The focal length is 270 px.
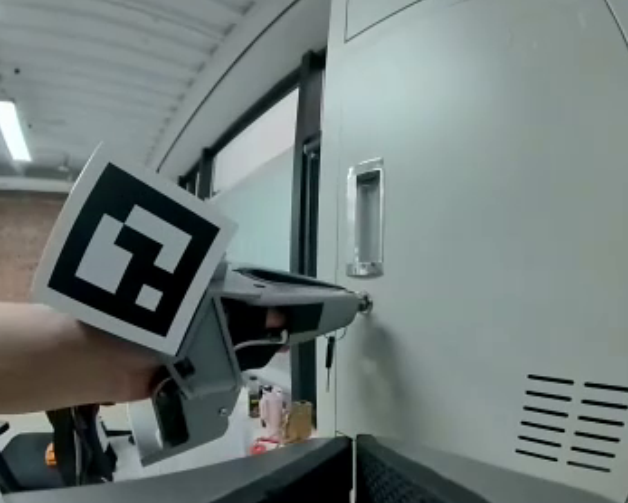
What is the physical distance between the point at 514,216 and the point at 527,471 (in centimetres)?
17.6

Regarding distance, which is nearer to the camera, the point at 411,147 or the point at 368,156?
the point at 411,147

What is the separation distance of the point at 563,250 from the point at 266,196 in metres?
1.924

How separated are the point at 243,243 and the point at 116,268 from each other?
2.120m

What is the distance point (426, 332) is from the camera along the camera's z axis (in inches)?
7.51

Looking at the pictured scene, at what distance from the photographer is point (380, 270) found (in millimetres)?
231

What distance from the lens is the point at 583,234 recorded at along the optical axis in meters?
0.119

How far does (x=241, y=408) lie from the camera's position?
4.443 ft

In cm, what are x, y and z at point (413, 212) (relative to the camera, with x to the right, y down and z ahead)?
(7.9, -3.3, 21.3)

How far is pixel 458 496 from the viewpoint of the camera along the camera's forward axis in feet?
0.149

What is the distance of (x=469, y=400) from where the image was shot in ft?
0.510

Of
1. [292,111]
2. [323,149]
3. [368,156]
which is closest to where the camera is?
[368,156]

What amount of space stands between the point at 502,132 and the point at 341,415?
11.30 inches

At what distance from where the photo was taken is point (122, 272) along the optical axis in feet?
0.320

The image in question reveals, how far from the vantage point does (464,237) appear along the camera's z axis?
179mm

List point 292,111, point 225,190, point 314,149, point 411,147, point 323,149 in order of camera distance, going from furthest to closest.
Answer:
point 225,190 > point 292,111 > point 314,149 > point 323,149 > point 411,147

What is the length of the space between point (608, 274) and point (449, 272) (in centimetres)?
10.5

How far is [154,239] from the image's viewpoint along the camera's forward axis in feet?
0.339

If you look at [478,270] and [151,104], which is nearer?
[478,270]

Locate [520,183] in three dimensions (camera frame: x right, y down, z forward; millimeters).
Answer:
(133, -50, 152)

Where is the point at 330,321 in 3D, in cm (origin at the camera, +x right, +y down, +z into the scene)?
(1.1, 4.8, 18.6)

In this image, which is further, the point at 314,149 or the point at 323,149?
the point at 314,149

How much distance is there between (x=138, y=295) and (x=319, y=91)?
6.129 feet
